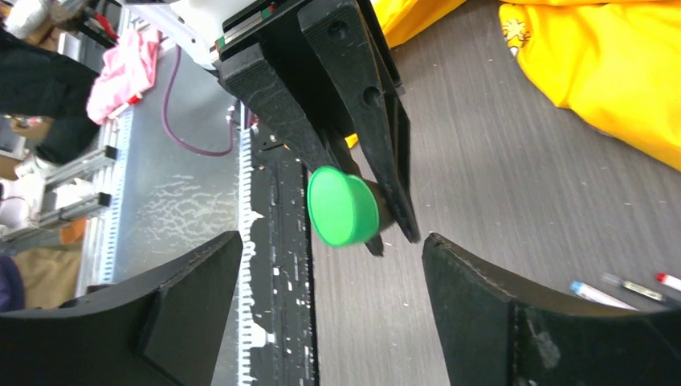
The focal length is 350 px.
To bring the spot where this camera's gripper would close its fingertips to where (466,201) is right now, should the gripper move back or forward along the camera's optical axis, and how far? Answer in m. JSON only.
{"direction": "forward", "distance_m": 0.276}

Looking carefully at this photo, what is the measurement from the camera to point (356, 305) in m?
0.456

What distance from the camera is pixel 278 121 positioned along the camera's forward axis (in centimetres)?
15.7

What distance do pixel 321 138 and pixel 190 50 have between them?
38.1 centimetres

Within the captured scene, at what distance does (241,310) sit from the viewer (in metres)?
0.535

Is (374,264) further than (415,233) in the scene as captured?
Yes

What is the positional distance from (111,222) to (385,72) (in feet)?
2.590

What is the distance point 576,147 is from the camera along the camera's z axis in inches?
15.14

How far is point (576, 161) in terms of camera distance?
0.381 meters

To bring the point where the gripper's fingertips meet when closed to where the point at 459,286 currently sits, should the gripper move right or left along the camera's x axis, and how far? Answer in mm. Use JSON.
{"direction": "right", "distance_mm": 40}

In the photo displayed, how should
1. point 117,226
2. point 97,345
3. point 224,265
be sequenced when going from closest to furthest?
1. point 97,345
2. point 224,265
3. point 117,226

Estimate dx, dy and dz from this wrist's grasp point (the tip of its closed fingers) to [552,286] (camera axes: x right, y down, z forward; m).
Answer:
(0.231, 0.076, 0.213)

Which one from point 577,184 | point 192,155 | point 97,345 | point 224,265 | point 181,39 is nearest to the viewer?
point 97,345

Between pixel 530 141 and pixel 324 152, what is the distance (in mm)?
341

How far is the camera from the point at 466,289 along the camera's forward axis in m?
0.098

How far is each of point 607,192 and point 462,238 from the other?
0.508ft

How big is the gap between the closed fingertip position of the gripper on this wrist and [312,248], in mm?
365

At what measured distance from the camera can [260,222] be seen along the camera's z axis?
56.0 centimetres

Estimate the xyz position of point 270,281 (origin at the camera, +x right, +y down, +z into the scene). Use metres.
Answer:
(-0.100, 0.126, 0.525)

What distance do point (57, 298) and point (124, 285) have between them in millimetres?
920

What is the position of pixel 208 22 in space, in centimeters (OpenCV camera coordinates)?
(-5.5, -7.5, 14.8)

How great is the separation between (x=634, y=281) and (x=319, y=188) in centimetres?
38.0

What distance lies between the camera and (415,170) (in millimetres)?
466

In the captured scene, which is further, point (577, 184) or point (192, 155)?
point (192, 155)

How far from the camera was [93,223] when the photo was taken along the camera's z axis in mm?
784

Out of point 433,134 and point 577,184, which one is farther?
point 433,134

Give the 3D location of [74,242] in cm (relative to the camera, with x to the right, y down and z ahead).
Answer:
(-61.7, 10.6, 81.0)
